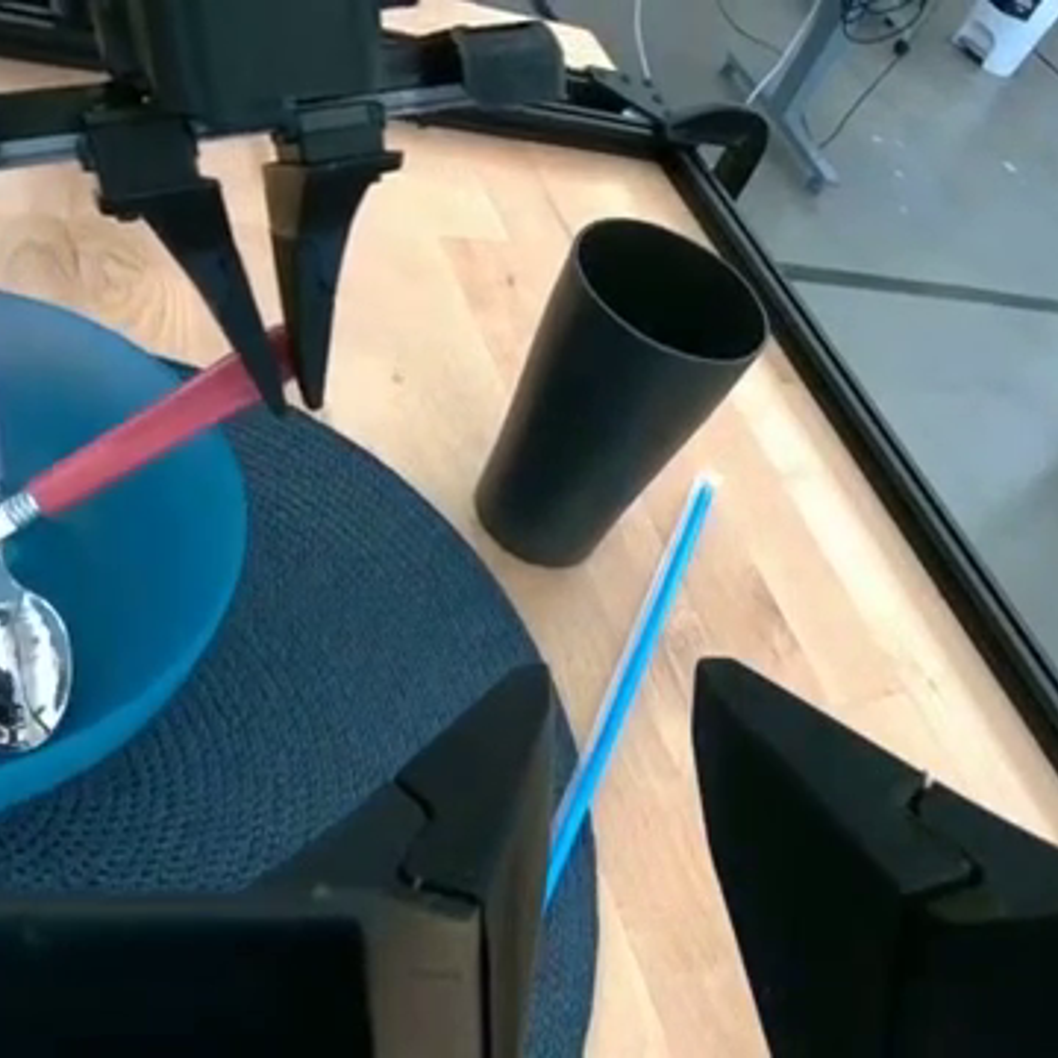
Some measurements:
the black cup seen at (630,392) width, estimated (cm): 6.4
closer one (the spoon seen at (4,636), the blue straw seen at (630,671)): spoon
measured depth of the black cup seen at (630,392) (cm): 32.5
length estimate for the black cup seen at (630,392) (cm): 14.2
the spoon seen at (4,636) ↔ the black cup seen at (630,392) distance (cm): 21.0
